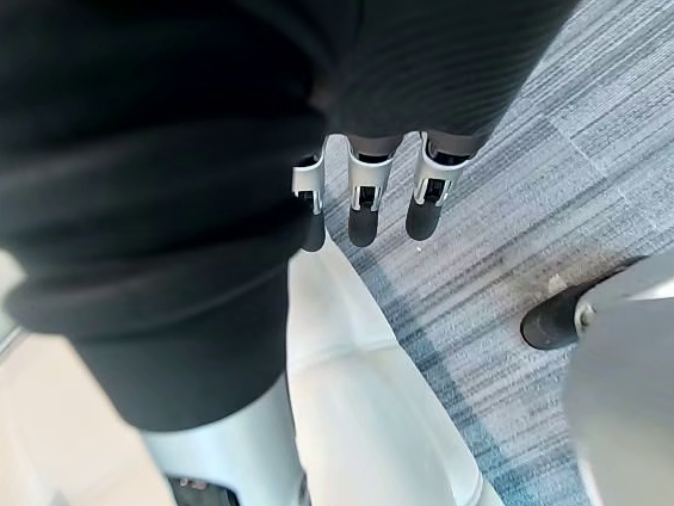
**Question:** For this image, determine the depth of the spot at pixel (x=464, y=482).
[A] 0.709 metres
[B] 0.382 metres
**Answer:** [B]

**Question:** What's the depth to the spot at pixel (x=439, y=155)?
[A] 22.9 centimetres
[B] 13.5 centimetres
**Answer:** [B]

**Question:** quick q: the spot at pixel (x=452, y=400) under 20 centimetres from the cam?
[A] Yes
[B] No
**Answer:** [B]

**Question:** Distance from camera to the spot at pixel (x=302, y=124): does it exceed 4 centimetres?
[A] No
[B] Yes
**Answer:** [B]

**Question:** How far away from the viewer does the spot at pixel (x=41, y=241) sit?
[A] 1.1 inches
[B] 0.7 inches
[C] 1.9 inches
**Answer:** [C]

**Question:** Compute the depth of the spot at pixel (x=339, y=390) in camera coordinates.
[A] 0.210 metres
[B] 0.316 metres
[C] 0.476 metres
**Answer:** [B]

